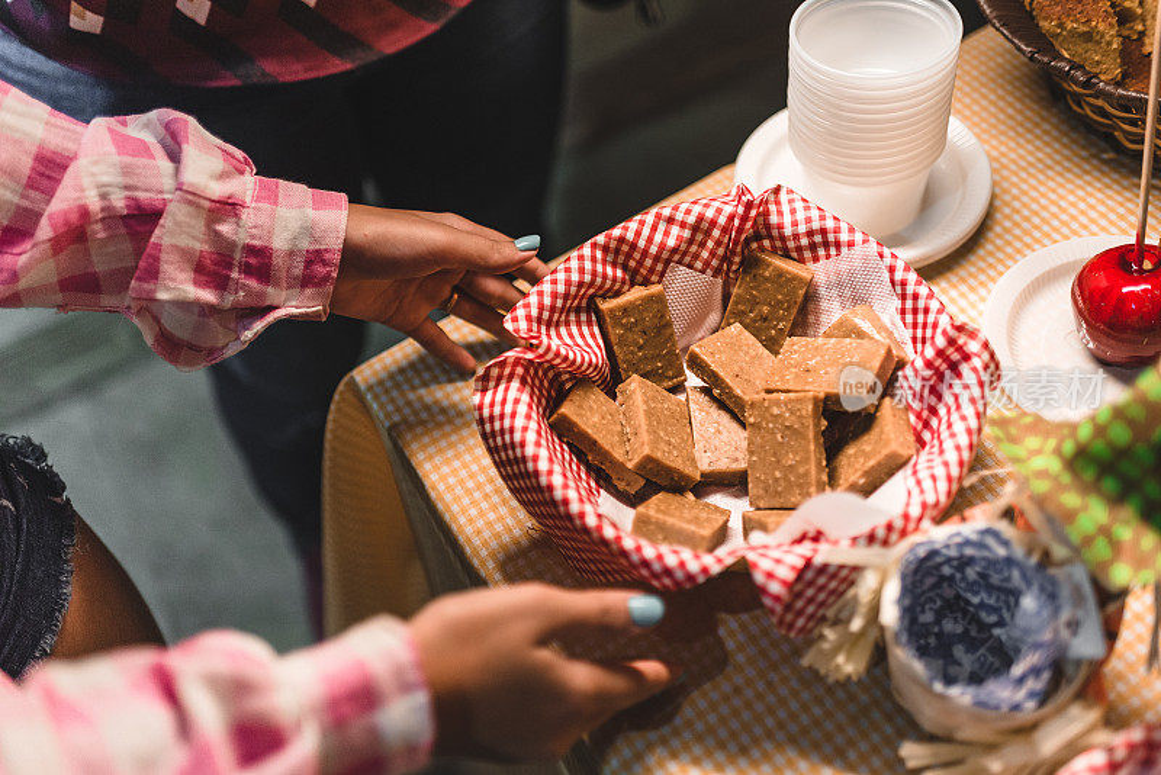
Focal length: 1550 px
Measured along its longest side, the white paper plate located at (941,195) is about 15.6 cm.
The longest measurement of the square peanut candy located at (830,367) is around 6.4 cm.
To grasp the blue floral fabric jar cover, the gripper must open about 9.1 cm.
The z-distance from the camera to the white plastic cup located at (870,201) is 90.0 cm.
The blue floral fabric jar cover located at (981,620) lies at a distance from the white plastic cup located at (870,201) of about 28.4 cm.
